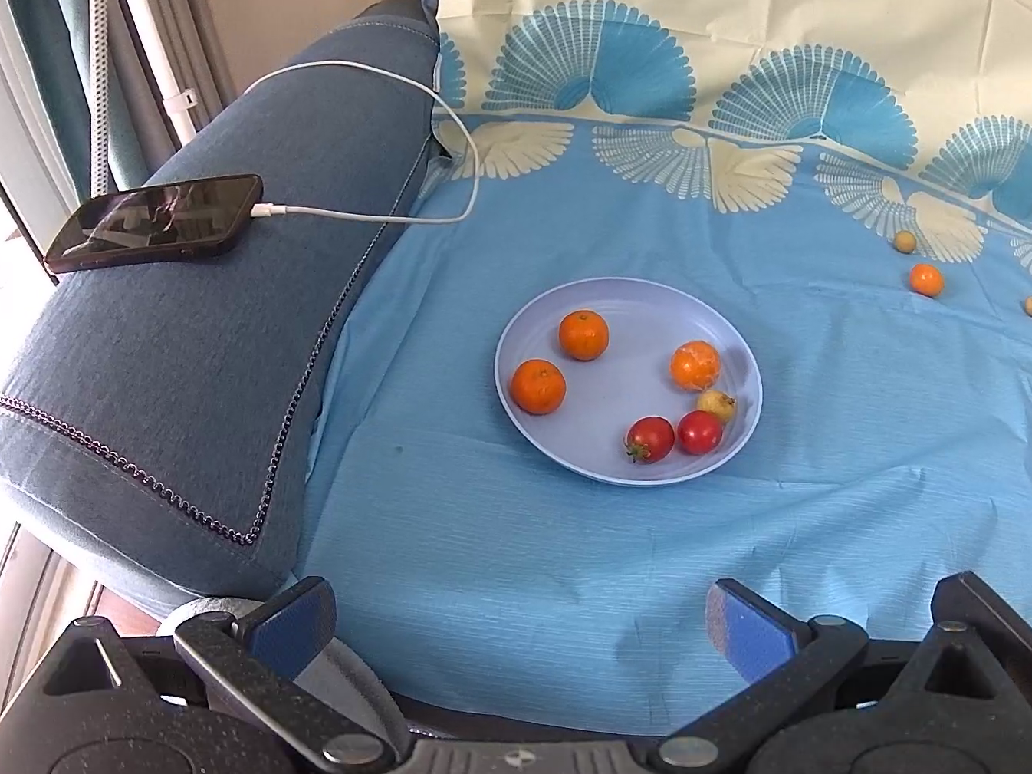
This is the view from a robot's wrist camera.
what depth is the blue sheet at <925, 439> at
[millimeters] That's 381 mm.
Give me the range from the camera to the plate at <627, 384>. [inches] The depth is 16.3 in.
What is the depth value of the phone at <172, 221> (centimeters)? Looks like 29.2 cm.
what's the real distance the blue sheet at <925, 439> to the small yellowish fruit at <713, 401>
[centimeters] Straight line: 19.6 cm.
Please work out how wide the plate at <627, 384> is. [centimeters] Maybe 19.4 cm.
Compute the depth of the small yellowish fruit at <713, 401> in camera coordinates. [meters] The depth is 0.384 m.
